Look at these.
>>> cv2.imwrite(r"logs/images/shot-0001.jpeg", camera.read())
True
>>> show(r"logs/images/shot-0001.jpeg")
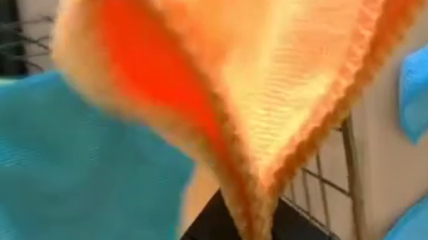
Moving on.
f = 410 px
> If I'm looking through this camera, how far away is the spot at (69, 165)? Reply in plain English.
Approximately 9 inches.
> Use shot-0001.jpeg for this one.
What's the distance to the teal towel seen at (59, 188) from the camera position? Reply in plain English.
Somewhere near 9 inches.
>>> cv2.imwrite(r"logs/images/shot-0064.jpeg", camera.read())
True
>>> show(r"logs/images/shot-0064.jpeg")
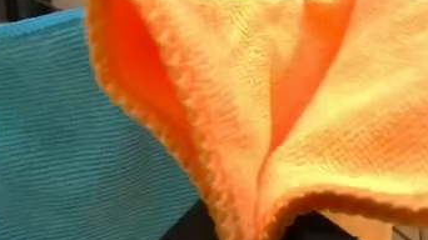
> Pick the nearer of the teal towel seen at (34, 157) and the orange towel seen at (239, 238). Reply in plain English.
The orange towel, by the look of it.
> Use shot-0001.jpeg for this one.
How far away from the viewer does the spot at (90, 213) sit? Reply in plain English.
I'd estimate 9 inches.
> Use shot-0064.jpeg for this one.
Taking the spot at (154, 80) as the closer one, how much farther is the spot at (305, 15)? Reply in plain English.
About 1 inch.
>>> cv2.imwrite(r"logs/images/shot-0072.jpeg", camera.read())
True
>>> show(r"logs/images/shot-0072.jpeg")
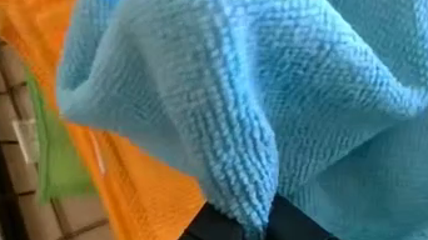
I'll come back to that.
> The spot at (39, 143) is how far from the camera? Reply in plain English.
Somewhere near 7 inches.
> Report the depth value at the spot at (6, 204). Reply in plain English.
It's about 7 inches away.
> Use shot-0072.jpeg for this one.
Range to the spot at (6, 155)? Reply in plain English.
Somewhere near 7 inches.
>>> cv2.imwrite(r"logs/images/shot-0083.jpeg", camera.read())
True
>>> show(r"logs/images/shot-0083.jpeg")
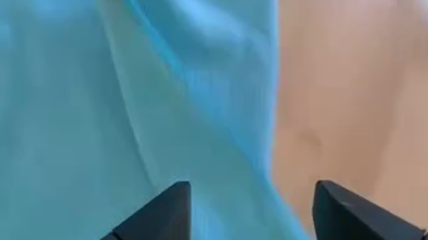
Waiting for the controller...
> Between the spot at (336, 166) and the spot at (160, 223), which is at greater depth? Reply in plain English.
The spot at (336, 166) is further.
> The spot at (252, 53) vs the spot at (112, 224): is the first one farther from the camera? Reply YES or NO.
YES.
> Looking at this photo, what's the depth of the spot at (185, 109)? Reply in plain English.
Close to 10 inches.
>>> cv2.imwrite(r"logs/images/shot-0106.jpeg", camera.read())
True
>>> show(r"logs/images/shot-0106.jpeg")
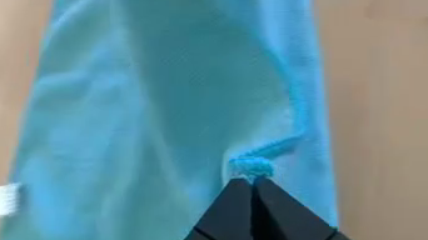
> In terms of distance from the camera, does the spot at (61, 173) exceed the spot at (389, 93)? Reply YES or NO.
YES.
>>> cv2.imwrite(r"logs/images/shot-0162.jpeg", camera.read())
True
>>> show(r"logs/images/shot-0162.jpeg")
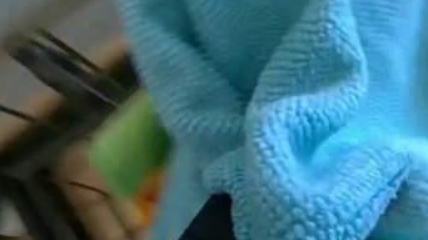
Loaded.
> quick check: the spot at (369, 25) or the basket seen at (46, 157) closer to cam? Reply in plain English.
That would be the spot at (369, 25).
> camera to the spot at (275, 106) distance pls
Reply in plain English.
Around 3 inches.
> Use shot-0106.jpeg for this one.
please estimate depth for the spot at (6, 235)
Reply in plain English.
It's 11 inches away.
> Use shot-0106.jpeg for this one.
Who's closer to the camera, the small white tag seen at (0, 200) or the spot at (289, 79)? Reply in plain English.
The spot at (289, 79).
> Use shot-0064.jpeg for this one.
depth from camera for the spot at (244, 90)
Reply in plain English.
The depth is 4 inches.
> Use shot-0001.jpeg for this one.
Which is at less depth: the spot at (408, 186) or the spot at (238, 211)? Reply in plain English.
I'd say the spot at (238, 211).
